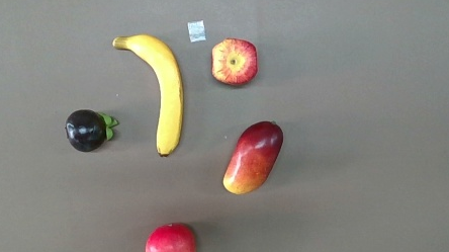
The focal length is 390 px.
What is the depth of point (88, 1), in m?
0.586
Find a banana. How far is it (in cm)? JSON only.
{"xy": [147, 48], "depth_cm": 57.0}
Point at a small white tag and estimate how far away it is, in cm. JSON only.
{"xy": [196, 27], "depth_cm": 59.4}
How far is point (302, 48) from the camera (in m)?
0.599
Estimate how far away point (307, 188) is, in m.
0.627
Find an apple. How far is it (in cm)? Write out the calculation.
Position in the image: (235, 63)
Edge pixels: (234, 38), (234, 85)
Size in pixels = 85 − 38 = 47 px
True size ≈ 6.5 cm
Depth = focal length × true size / size in pixels = 390 × 6.5 / 47 = 53.9 cm
